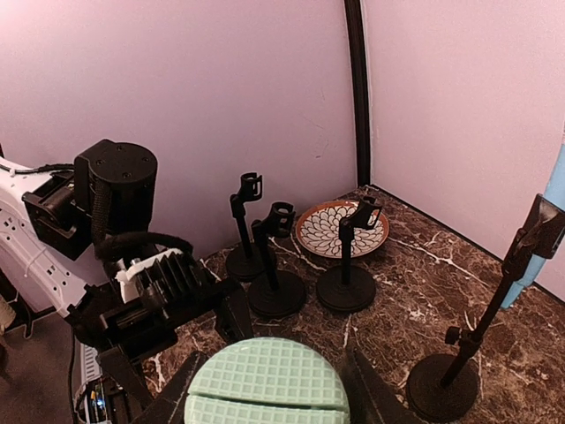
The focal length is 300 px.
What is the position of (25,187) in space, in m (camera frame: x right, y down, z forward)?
(-0.275, -0.028, 0.255)

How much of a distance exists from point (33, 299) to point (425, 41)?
1.080 metres

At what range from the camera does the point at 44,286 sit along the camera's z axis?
1.164 feet

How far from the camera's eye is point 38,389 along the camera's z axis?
397 millimetres

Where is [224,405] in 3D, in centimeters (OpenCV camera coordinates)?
(-1.1, 4.4, 5.9)

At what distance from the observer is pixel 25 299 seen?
54.7 cm

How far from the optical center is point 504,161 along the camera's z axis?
0.468 metres

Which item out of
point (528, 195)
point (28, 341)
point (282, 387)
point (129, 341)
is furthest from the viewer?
point (28, 341)

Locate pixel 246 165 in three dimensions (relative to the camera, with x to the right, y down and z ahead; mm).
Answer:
(-65, -110, 704)

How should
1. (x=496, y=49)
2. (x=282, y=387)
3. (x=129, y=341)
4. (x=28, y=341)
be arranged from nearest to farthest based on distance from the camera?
(x=282, y=387) < (x=129, y=341) < (x=496, y=49) < (x=28, y=341)

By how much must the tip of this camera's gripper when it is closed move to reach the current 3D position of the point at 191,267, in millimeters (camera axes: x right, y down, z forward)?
(-46, -22, 66)

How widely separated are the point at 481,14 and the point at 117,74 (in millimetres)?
689

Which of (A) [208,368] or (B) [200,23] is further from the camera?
(B) [200,23]

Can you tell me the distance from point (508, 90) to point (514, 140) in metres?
0.093

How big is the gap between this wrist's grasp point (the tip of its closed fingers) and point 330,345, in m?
0.406

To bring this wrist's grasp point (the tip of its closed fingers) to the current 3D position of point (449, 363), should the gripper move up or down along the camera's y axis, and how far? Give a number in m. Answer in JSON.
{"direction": "down", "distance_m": 0.173}

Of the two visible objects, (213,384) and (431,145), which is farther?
(431,145)

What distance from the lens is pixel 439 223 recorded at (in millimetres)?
657

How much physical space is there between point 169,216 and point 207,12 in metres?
0.448

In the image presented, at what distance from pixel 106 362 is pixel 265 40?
2.122ft

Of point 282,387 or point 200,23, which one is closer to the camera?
point 282,387

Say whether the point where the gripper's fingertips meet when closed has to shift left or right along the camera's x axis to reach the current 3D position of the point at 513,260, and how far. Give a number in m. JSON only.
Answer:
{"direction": "right", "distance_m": 0.197}

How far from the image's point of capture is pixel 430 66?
54.1 centimetres

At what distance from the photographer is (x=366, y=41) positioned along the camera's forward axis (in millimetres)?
667

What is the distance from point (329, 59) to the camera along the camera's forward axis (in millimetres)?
686

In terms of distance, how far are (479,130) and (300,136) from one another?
425 millimetres

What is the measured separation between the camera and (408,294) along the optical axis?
509 mm
